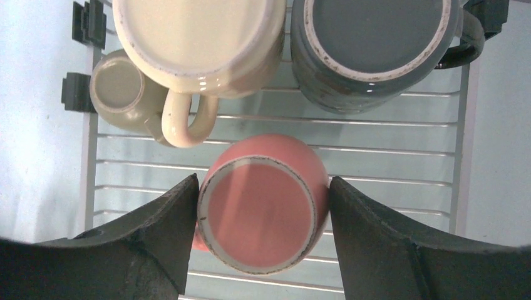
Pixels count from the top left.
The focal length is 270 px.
(1) If the gripper swept sideways toward the handle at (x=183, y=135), which of its sides, left or right, would the gripper reach first, as seen from the camera?
Solution: right
(2) If the image were rotated by two quarter turns, would the handle sit on the right or left?
Solution: right
